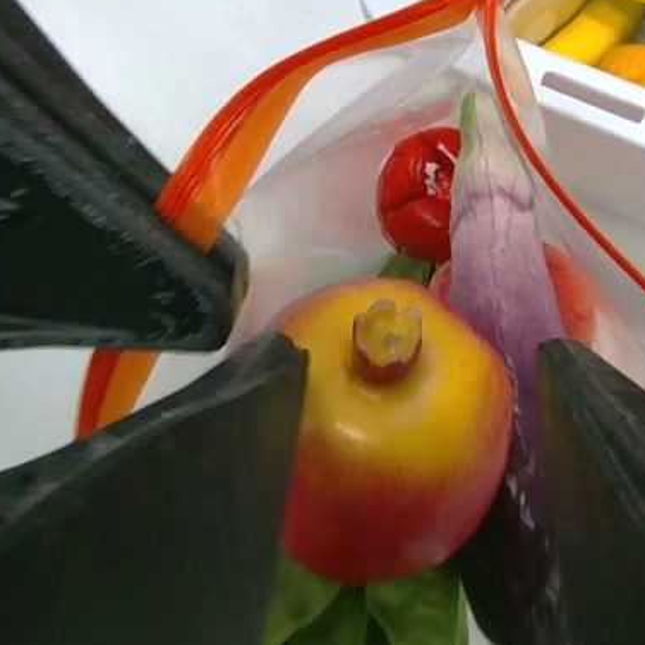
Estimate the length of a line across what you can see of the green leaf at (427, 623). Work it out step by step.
Real size: about 2.2 cm
Edge pixels: (384, 635), (466, 613)
Size in the image = sqrt((466 - 384)^2 + (635 - 613)^2) = 85 px
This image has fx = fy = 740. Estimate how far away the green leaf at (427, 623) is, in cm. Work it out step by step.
Distance = focal length * real size / size in the image = 740 * 2.2 / 85 = 19.2 cm
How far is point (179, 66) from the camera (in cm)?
45.2
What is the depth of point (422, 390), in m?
0.16
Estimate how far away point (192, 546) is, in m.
0.09
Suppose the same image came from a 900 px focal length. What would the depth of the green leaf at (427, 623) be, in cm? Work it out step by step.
Distance = focal length * real size / size in the image = 900 * 2.2 / 85 = 23.3 cm
